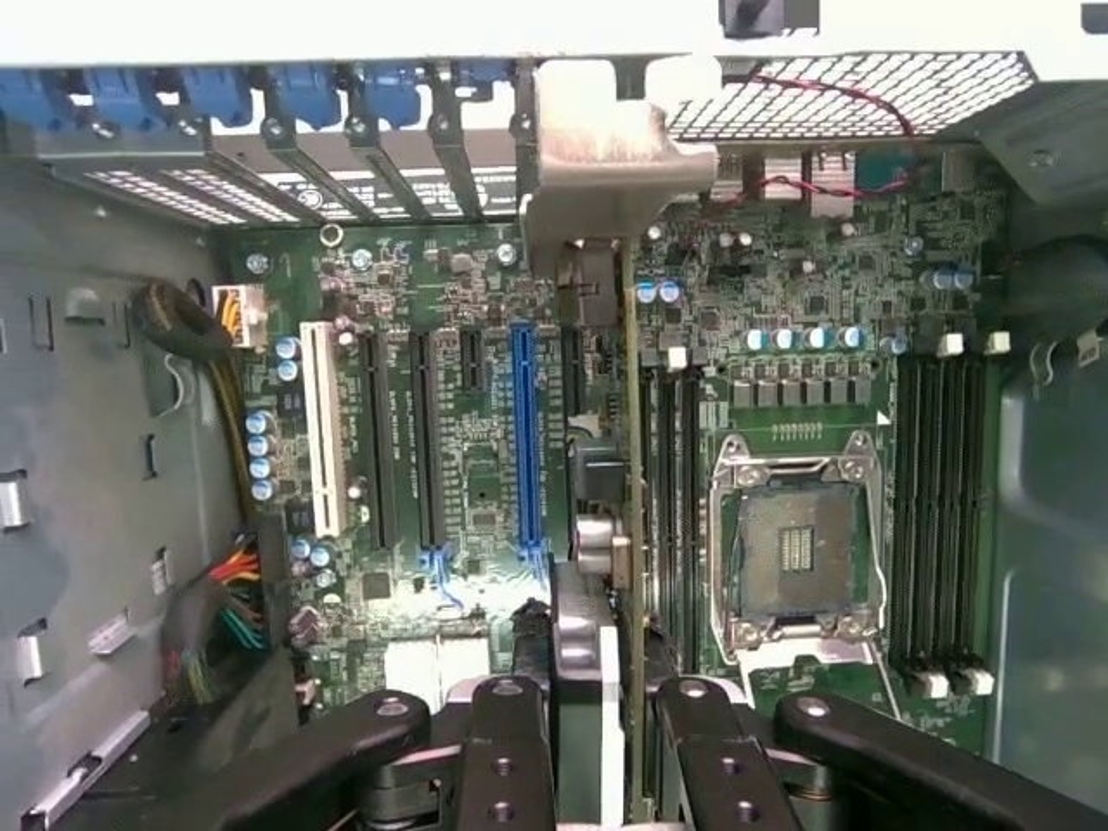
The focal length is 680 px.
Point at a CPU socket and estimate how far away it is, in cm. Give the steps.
Location: (793, 546)
Edges: (792, 455), (798, 635)
Size in the image = √((798 − 792)² + (635 − 455)²) = 180 px
Actual size ≈ 7.9 cm
Distance from the camera = focal length × actual size ÷ size in the image = 680 × 7.9 ÷ 180 = 29.8 cm
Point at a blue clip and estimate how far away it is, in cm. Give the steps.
Location: (303, 97)
Edges: (275, 98), (337, 96)
Size in the image = √((337 − 275)² + (98 − 96)²) = 62 px
Actual size ≈ 1.4 cm
Distance from the camera = focal length × actual size ÷ size in the image = 680 × 1.4 ÷ 62 = 15.4 cm
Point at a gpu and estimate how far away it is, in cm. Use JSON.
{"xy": [591, 648], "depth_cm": 11.9}
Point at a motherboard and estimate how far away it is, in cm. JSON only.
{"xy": [431, 277], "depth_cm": 27.7}
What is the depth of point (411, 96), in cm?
15.6
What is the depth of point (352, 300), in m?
0.276
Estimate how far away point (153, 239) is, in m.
0.226
